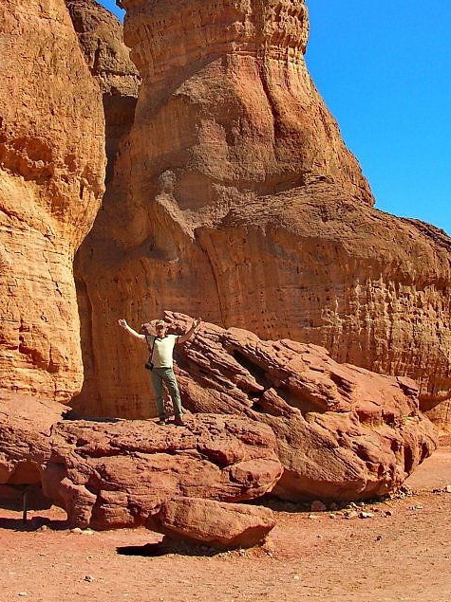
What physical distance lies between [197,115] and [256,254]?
439 centimetres

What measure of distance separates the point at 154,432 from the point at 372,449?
2898mm

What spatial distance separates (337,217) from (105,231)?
6.72 metres

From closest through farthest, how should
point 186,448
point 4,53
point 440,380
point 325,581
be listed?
point 325,581 → point 186,448 → point 4,53 → point 440,380

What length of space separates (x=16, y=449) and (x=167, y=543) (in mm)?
1926

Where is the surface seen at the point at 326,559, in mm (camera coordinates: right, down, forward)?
(773, 1987, 7251)

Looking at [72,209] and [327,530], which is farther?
[72,209]

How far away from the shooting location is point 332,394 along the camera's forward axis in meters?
10.0

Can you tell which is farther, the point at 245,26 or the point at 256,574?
the point at 245,26

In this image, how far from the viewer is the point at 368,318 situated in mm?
18633

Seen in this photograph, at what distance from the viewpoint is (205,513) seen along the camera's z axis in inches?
277

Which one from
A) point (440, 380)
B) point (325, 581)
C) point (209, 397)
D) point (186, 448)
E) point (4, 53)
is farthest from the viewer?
point (440, 380)

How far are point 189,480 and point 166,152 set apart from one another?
15738 mm

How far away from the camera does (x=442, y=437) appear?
20878 millimetres

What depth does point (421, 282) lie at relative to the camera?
1938 cm

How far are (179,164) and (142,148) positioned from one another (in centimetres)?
153

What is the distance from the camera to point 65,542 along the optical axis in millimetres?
6962

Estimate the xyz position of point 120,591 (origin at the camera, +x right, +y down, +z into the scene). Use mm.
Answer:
(-655, 1795, 5832)

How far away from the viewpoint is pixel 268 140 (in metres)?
21.7

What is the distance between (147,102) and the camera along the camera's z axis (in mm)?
23153

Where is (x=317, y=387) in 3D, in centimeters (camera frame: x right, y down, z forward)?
(99, 93, 1002)

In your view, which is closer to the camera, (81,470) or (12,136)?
(81,470)

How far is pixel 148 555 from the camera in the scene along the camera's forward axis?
6.90m
